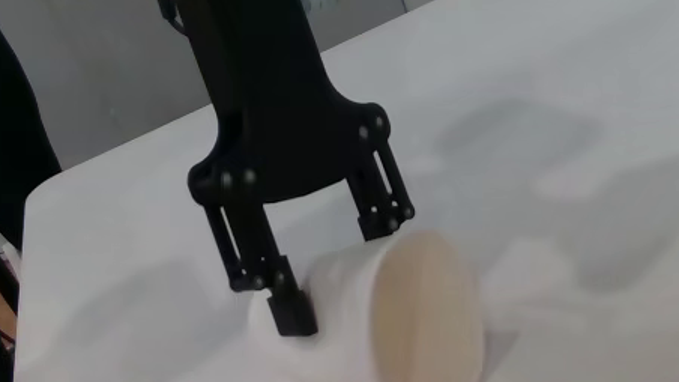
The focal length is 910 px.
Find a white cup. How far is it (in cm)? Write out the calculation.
Pixel: (395, 351)
Edge pixels: (306, 281), (483, 361)
Apparent span = sqrt((483 - 306)**2 + (361 - 281)**2) = 194 px
Real span ~ 8.2 cm
Distance = focal length * real span / apparent span = 910 * 8.2 / 194 = 38.5 cm
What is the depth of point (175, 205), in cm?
63.0
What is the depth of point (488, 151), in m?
0.55
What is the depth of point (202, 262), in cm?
54.9
